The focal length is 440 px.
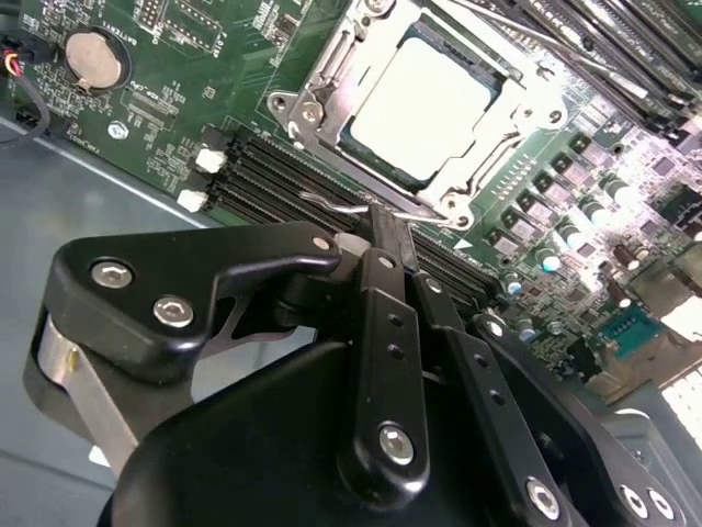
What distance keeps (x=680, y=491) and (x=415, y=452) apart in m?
0.167

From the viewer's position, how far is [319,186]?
18.9cm

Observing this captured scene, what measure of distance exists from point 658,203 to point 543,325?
79mm

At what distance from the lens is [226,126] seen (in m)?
0.179

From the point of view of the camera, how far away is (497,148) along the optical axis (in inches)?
6.84

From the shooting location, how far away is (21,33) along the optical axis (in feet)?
0.517

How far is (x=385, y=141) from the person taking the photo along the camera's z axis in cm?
17.1

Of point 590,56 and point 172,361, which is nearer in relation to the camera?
point 172,361

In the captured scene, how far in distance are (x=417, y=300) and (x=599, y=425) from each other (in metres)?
0.049

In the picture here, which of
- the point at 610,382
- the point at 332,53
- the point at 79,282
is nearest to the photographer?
the point at 79,282

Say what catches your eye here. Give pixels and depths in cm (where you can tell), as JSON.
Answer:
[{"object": "cpu", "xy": [422, 99], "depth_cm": 16.1}, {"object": "round coin battery", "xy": [93, 57], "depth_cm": 16.0}, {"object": "thin wire lever", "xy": [346, 209]}]

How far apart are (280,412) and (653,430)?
0.644 feet

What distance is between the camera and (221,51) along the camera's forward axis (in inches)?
6.42

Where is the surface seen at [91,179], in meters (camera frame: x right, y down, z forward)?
(-0.107, -0.034, 0.179)

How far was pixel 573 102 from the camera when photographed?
168 mm

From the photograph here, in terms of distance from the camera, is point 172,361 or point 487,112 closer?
point 172,361

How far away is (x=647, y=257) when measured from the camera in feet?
0.668

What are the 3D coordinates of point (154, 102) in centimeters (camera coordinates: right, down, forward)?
(-7.9, -6.4, 17.4)
